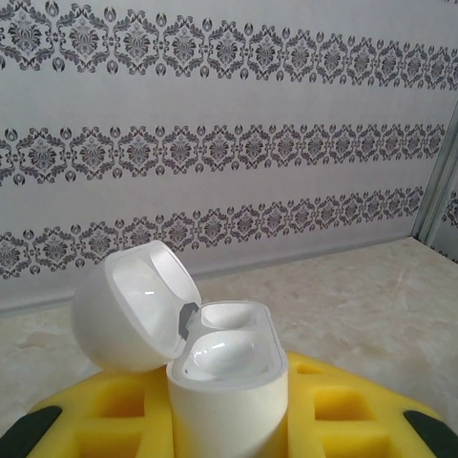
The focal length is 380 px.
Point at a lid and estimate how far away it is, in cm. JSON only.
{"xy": [135, 304], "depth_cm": 7.2}
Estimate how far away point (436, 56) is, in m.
0.656
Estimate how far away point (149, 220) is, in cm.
56.5
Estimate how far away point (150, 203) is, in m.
0.552
